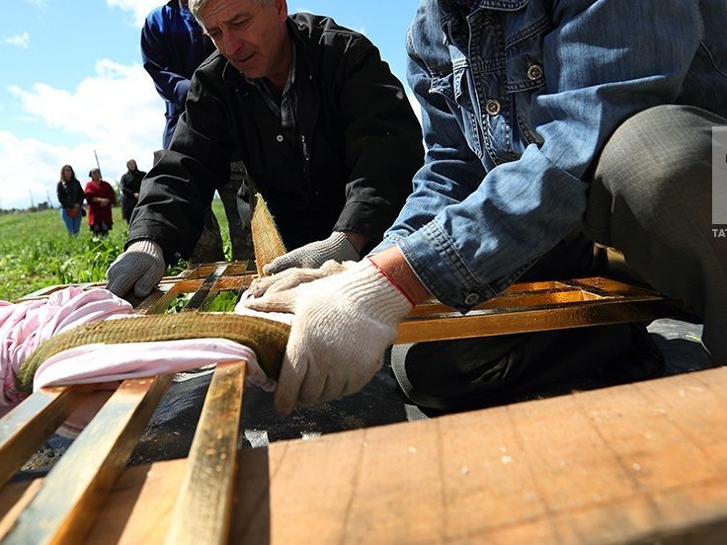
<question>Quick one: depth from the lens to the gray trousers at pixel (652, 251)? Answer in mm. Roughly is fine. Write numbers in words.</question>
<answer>One thousand sixty-nine millimetres</answer>
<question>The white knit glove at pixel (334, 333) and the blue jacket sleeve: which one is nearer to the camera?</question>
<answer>The white knit glove</answer>
